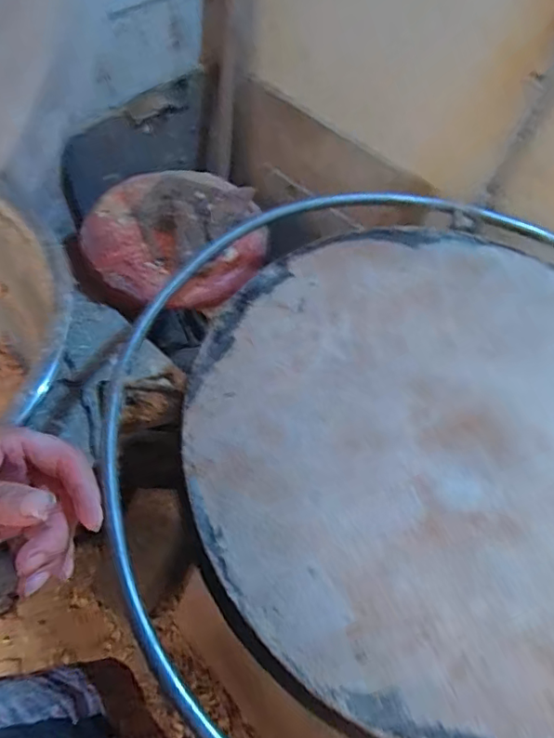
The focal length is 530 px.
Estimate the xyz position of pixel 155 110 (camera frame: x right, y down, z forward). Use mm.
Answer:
(-264, -564, 1150)

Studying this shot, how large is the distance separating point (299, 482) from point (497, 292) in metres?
0.388

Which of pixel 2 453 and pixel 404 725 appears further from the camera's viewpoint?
pixel 404 725

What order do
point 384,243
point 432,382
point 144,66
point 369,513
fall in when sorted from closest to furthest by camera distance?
point 369,513 < point 432,382 < point 384,243 < point 144,66

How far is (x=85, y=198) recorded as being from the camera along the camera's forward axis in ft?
3.685

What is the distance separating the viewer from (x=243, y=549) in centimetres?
52.3

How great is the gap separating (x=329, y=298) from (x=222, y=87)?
0.748 m

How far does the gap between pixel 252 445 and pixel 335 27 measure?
1.054 m

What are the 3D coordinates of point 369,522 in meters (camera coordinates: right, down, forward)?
(0.095, 0.159, 0.544)

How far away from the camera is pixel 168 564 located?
4.004 ft

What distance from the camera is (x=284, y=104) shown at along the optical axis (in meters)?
1.204

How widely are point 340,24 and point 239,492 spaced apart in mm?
1122

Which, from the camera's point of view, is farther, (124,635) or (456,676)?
(124,635)

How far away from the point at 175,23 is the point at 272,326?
819 mm

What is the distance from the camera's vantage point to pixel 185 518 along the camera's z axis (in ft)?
3.994

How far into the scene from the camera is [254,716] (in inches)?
46.63

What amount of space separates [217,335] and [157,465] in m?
0.866

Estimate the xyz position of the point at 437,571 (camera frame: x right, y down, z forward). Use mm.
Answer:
(159, 201, 523)

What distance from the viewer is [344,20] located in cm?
118.2

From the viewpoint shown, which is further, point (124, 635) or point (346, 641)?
point (124, 635)

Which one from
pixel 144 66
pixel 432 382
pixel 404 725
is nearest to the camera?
pixel 404 725

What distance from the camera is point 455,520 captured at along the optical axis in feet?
1.821

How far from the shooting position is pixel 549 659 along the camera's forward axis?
49.2 cm
